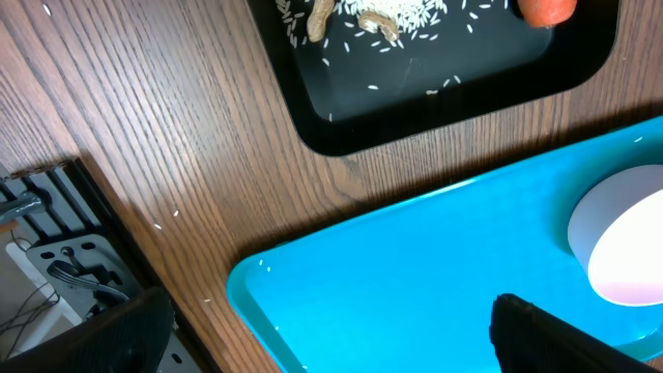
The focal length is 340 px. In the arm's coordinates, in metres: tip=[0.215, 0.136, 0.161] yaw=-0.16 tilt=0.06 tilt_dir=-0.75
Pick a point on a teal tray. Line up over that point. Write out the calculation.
Teal tray: pixel (365, 298)
Where the gripper would land: (321, 128)
Offset right in the image ≈ 0.043 m
Offset up in the image ≈ -0.177 m
Image right, in the arm's axes = (cos(yaw), sin(yaw)) = (cos(-0.16), sin(-0.16)) = (0.987, -0.159)
Image up, in the arm's axes = (-sin(yaw), cos(yaw)) = (0.159, 0.987)
Move = offset right * image right + offset up * image up = 0.043 * (0.987, -0.159) + (-0.177) * (0.159, 0.987) = (0.014, -0.182) m
Target = tip + move = (0.215, 0.136) + (0.014, -0.182) = (0.229, -0.046) m
Length of the move = sqrt(0.014^2 + (-0.182)^2) = 0.183 m
Lined up to begin with (within 0.02 m)? 0.183 >= 0.02, so no
